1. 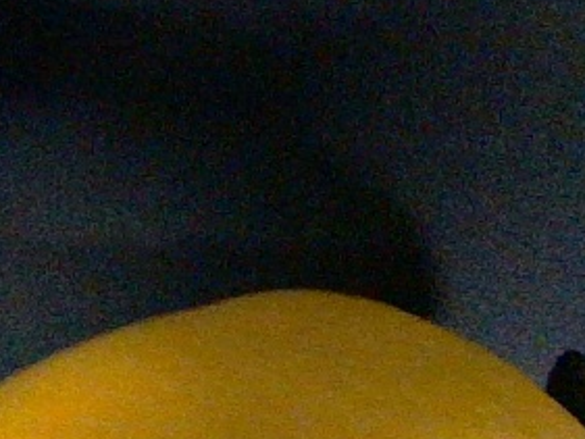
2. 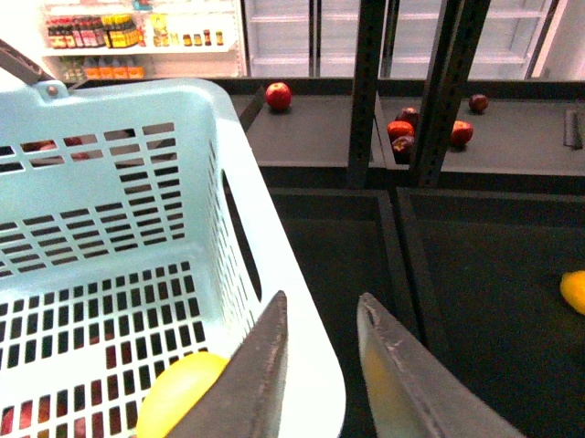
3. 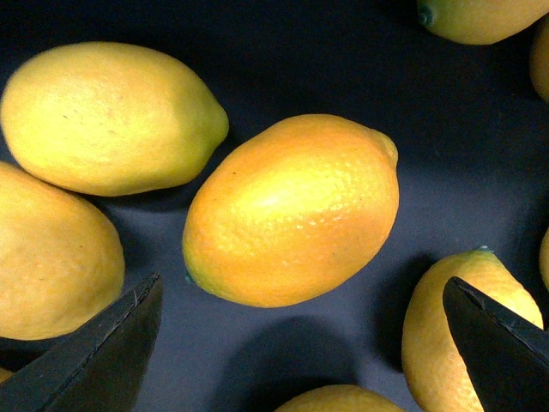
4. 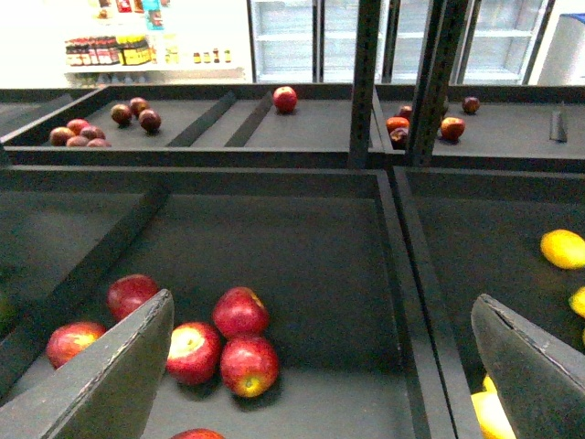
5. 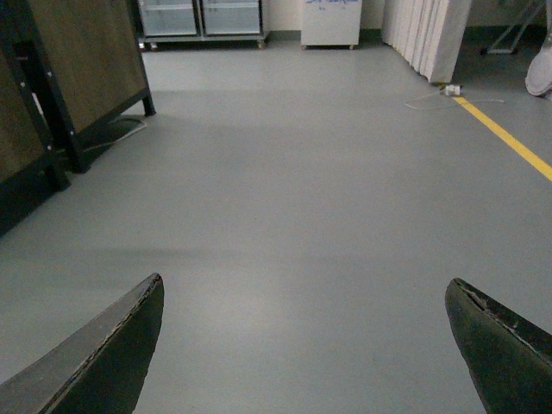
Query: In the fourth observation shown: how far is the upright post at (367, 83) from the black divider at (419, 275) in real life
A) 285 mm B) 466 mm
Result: B
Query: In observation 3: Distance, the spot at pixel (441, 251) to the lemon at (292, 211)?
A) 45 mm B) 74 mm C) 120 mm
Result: C
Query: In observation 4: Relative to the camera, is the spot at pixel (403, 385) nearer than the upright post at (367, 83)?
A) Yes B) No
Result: A
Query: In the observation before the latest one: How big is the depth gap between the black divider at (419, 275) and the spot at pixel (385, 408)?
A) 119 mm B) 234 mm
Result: A
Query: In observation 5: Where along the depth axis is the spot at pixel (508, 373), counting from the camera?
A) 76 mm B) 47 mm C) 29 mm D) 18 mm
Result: A
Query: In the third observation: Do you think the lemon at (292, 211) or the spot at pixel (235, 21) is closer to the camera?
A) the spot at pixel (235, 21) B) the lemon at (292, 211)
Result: B
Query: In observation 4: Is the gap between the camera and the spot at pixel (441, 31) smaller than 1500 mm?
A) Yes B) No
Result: A
